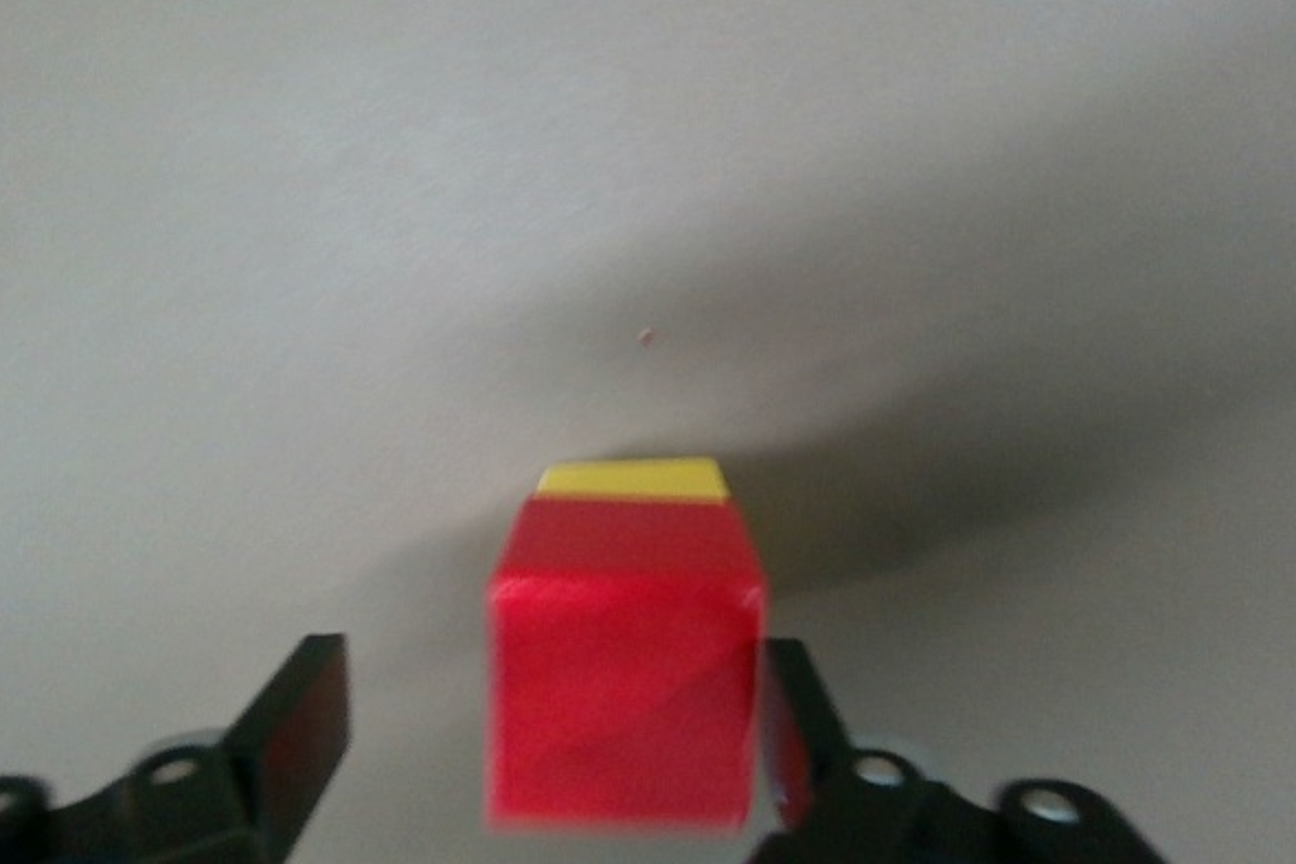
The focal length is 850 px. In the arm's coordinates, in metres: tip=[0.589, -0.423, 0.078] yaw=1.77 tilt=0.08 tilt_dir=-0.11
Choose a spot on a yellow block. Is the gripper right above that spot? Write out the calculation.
Yellow block: pixel (652, 479)
Where the gripper would land: (554, 668)
Gap right in the picture ≈ 0.021 m
Gap up in the picture ≈ 0.015 m
Picture right, in the arm's axes = (cos(yaw), sin(yaw)) = (cos(1.77), sin(1.77)) = (-0.198, 0.980)
Picture up, in the arm's axes = (-sin(yaw), cos(yaw)) = (-0.980, -0.198)
Move = gap right × picture right + gap up × picture up = 0.021 × (-0.198, 0.980) + 0.015 × (-0.980, -0.198) = (-0.019, 0.018) m
New position = tip + move = (0.589, -0.423) + (-0.019, 0.018) = (0.570, -0.405) m
Distance to move = √((-0.019)² + 0.018²) = 0.026 m
Lined up (within 0.02 m)? 0.026 ≥ 0.02, so no
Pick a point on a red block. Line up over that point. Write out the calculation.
Red block: pixel (628, 606)
Where the gripper would land: (554, 668)
Gap right in the picture ≈ 0.015 m
Gap up in the picture ≈ 0.016 m
Picture right, in the arm's axes = (cos(yaw), sin(yaw)) = (cos(1.77), sin(1.77)) = (-0.198, 0.980)
Picture up, in the arm's axes = (-sin(yaw), cos(yaw)) = (-0.980, -0.198)
Move = gap right × picture right + gap up × picture up = 0.015 × (-0.198, 0.980) + 0.016 × (-0.980, -0.198) = (-0.019, 0.012) m
New position = tip + move = (0.589, -0.423) + (-0.019, 0.012) = (0.570, -0.411) m
Distance to move = √((-0.019)² + 0.012²) = 0.022 m
Lined up to begin with (within 0.02 m)? 0.022 ≥ 0.02, so no
